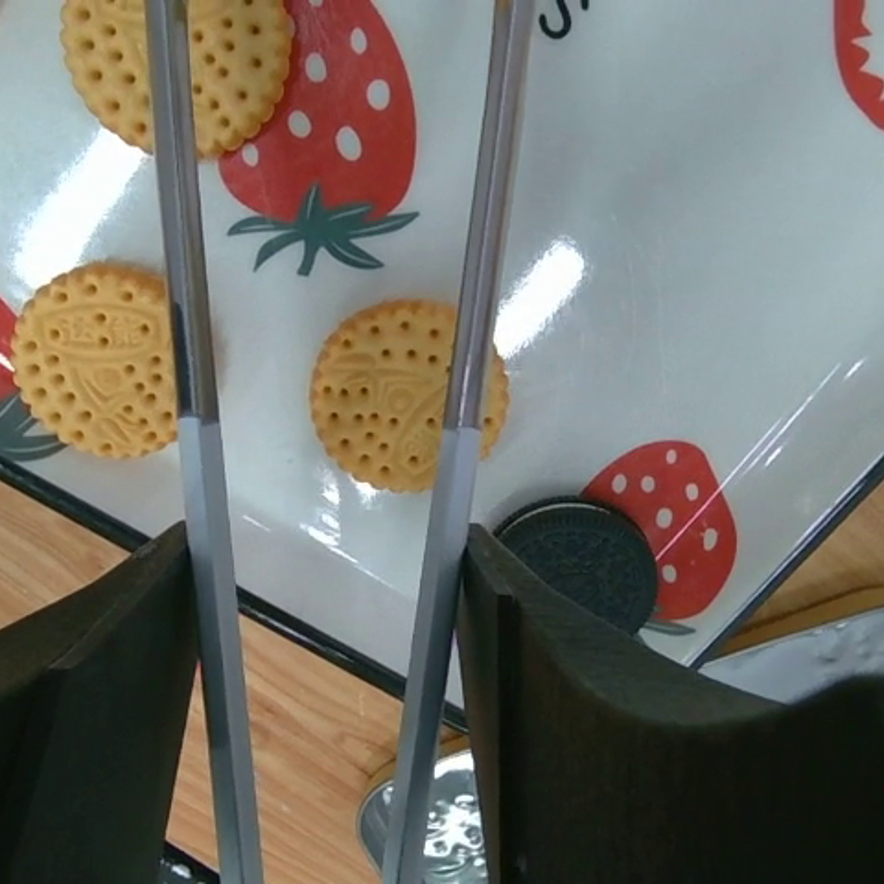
If a pan meant to centre the strawberry tray at pixel <825, 179> went the right way but far too far, which edge of the view would the strawberry tray at pixel <825, 179> drift toward, right or left?
=> Left.
If the strawberry tray at pixel <825, 179> had to be moved to sit on the centre marker, should it go right or left?
=> Left.
